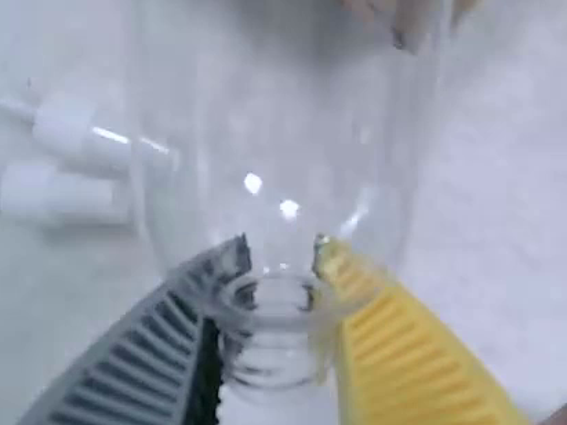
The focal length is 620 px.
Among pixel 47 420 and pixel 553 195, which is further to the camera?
pixel 553 195

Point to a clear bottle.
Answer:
[280, 71]

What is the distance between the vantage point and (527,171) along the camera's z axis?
20.8cm

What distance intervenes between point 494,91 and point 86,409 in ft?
0.532

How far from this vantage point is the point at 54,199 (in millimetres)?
218

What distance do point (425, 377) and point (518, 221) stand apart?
135 mm

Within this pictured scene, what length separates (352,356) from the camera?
10.4 centimetres

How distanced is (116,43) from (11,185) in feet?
0.193

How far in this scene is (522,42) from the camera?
7.67 inches

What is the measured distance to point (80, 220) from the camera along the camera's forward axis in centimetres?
23.1

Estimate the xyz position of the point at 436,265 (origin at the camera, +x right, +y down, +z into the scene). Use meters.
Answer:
(0.055, 0.019, 0.224)

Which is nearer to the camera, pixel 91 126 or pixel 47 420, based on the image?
pixel 47 420

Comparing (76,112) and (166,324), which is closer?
(166,324)

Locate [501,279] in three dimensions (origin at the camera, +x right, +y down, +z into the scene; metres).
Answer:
(0.078, 0.024, 0.223)

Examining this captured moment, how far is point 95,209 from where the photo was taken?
22.5cm

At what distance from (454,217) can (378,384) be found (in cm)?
13.0

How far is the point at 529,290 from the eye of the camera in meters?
0.223

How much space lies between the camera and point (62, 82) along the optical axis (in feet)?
0.710
